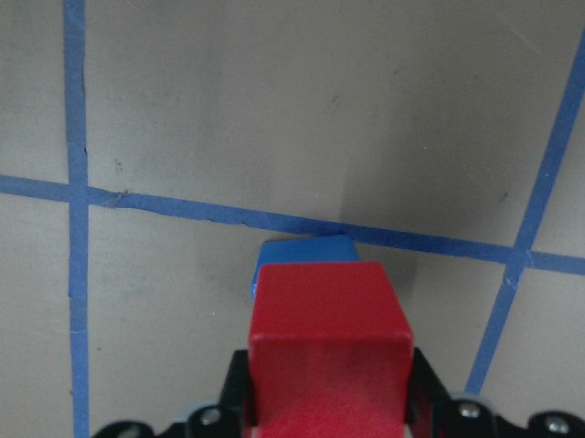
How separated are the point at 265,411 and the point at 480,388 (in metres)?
0.180

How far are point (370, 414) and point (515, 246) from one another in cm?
14.1

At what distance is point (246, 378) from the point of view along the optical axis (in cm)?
13.5

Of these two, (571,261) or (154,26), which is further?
(571,261)

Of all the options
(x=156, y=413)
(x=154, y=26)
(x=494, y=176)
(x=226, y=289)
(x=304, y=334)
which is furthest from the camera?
(x=156, y=413)

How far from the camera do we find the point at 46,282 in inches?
9.39

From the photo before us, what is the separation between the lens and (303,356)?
128mm

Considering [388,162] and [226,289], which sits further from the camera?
[226,289]

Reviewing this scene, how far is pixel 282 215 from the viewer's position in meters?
0.224

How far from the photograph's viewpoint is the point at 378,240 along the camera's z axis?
228mm

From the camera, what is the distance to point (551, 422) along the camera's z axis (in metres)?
0.101

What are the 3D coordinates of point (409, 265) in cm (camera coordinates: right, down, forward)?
(6.3, 2.6, 23.2)

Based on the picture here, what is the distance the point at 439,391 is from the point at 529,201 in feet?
0.457

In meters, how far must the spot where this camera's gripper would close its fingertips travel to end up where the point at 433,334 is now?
0.111

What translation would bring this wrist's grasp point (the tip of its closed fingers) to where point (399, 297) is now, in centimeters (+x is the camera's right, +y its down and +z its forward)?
(4.7, -1.4, 7.9)

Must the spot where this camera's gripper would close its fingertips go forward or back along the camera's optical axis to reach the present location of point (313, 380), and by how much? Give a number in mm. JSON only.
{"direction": "back", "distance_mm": 29}

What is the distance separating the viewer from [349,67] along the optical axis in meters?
0.201

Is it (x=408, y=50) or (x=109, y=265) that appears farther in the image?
(x=109, y=265)

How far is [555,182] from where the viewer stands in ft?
0.712

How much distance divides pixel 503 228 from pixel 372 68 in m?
0.109

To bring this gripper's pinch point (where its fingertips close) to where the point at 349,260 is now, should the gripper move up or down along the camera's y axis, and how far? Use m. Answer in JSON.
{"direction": "up", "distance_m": 0.038}

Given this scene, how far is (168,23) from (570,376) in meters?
0.297

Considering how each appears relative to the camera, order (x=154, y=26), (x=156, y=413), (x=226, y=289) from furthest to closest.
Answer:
1. (x=156, y=413)
2. (x=226, y=289)
3. (x=154, y=26)

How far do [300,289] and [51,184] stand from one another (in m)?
0.151

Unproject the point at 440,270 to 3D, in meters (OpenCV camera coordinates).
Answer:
(0.080, 0.028, 0.233)

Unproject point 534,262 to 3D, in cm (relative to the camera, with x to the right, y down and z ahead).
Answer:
(13.1, 2.4, 23.1)

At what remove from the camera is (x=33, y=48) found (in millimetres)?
199
